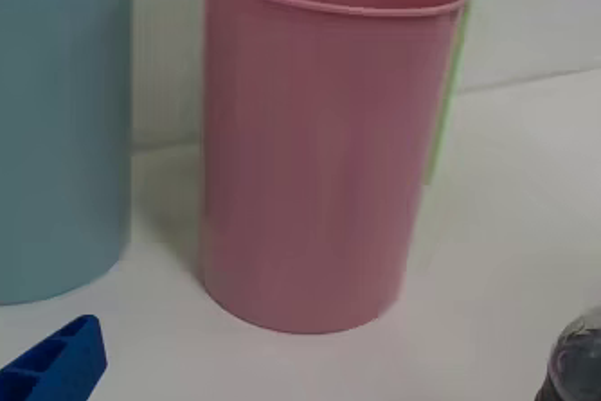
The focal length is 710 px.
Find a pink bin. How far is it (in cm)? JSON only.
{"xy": [322, 101], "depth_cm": 38.7}
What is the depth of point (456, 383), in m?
0.44
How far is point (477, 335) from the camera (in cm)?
48.8
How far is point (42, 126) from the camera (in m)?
0.41
